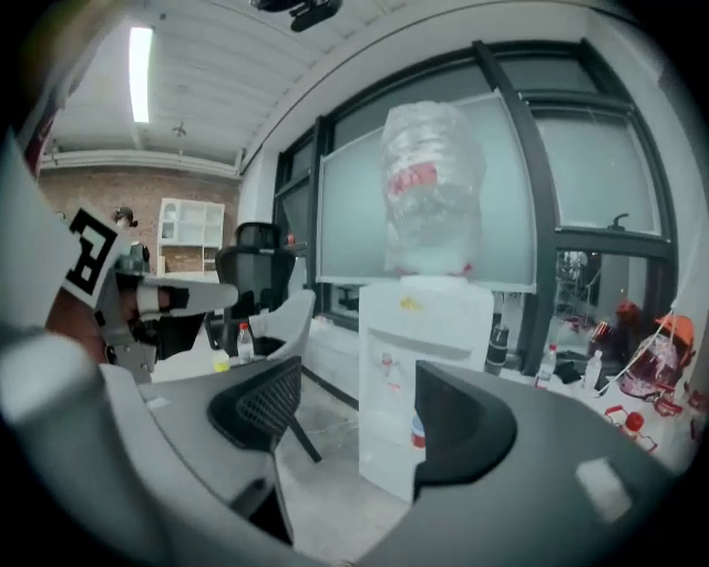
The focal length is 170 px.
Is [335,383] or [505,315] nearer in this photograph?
[505,315]

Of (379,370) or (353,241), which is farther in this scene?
(353,241)

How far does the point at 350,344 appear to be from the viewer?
1060 mm

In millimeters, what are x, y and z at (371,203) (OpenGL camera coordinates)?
(105, 577, -1180)

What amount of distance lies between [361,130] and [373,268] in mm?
1335

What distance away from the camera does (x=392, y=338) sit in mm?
404

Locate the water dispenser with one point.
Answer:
(427, 322)

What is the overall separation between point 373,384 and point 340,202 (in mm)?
1377

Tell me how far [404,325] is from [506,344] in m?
0.66

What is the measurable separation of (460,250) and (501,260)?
2.074 ft

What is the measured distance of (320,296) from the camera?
1.62 meters

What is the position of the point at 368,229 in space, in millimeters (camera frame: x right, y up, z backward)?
(81, 380, -1218)

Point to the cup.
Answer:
(417, 431)

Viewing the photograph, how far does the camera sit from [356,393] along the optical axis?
0.90 metres

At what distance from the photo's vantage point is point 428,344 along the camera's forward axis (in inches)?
13.70

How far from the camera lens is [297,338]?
54.6cm

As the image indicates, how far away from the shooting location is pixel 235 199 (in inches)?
96.36

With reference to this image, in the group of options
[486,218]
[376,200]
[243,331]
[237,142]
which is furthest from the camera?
[237,142]

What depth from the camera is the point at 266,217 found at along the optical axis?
6.570 ft
